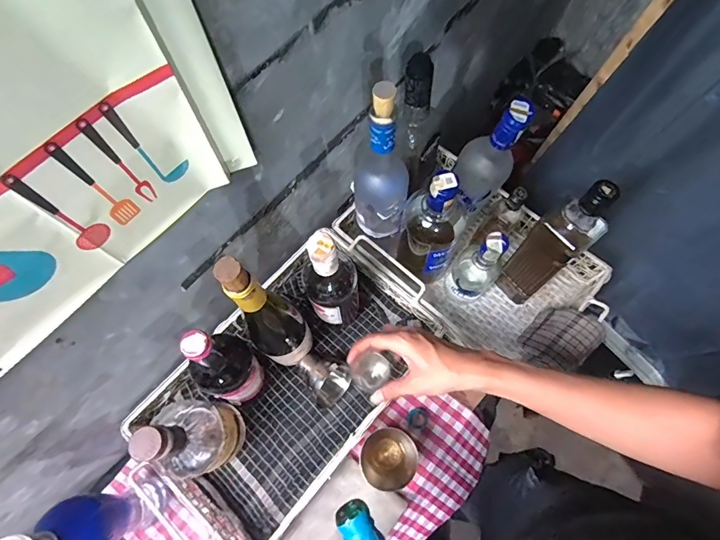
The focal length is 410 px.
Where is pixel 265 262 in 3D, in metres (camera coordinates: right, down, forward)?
(-0.141, -0.011, 0.611)

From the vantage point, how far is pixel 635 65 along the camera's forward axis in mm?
557

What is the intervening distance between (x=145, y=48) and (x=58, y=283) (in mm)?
199

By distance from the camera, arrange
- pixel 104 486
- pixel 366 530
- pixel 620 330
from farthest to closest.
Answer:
1. pixel 620 330
2. pixel 104 486
3. pixel 366 530

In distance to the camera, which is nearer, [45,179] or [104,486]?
[45,179]

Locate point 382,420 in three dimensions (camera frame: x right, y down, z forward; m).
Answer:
(0.035, 0.231, 0.631)

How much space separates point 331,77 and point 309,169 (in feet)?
0.415

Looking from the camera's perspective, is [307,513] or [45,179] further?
[307,513]

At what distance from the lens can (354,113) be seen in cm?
52.7

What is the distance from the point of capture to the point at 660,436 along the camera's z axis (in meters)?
0.395

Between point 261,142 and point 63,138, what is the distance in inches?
7.35

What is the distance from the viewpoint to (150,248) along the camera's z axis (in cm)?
39.8

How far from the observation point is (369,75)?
19.55 inches

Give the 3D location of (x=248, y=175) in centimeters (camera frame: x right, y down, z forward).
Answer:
(-12.0, -10.1, 44.2)

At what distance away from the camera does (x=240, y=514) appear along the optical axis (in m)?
0.577

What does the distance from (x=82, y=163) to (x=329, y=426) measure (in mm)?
487

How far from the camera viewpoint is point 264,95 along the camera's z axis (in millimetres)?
382

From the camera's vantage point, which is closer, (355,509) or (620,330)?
(355,509)

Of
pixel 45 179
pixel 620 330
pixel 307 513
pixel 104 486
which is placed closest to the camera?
pixel 45 179

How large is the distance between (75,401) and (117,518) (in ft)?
0.561

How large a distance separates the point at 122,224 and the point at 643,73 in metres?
0.648

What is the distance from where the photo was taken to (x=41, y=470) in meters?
0.492

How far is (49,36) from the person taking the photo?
220 millimetres
